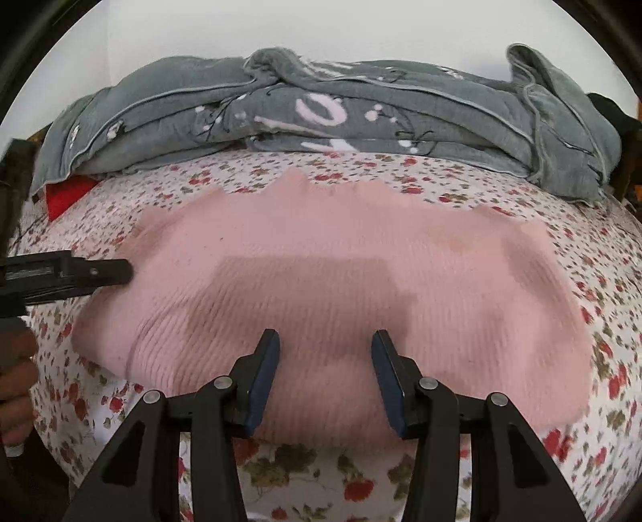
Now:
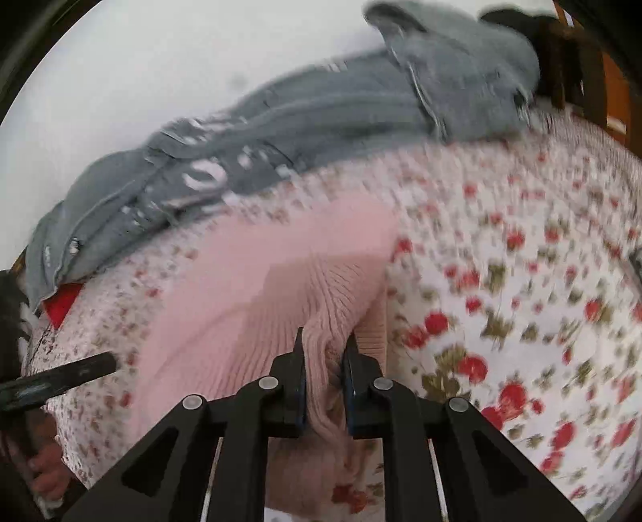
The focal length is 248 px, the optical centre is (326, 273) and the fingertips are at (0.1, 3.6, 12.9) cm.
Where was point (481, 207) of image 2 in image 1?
[578, 249]
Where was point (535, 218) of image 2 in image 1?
[609, 272]
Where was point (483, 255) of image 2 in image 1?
[591, 282]
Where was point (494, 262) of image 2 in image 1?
[597, 289]
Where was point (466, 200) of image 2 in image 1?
[568, 239]
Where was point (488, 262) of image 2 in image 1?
[594, 287]
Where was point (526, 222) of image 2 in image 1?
[605, 273]
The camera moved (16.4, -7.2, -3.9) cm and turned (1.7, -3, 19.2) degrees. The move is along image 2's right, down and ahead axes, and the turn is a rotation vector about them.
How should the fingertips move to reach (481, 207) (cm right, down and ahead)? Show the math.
Same point in image 1: (578, 249)
Lens distortion: too large to triangulate
Estimated depth: about 22.9 cm
Right of the camera: about 17.2 cm
Down from the camera: about -7.3 cm
From the fingertips = (right, down, depth) - fingertips = (17.2, -7.3, 22.9) - (0.1, 3.6, 12.9) = (17.1, -10.9, 10.0) cm
Between the fingers? no
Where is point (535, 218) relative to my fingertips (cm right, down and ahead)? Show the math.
Same point in image 1: (609, 272)
Lens distortion: too large to triangulate
Estimated depth: about 18.7 cm
Right of the camera: about 22.0 cm
Down from the camera: about -5.8 cm
From the fingertips = (right, down, depth) - fingertips = (22.0, -5.8, 18.7) - (0.1, 3.6, 12.9) = (21.9, -9.4, 5.8) cm
Between the fingers? no
